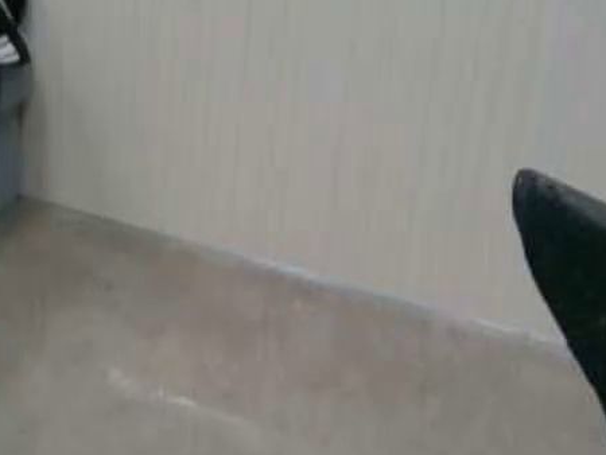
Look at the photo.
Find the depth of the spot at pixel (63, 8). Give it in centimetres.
124.6

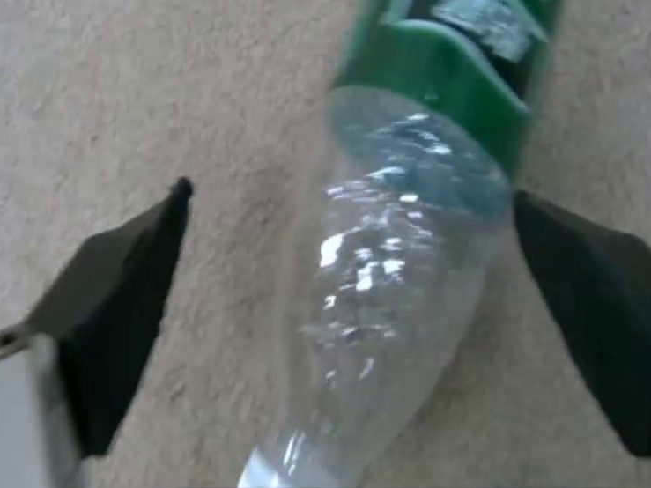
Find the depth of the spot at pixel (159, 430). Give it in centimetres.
14.6

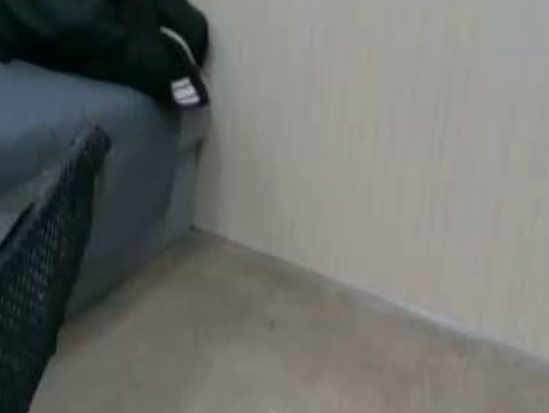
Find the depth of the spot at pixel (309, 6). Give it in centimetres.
118.4

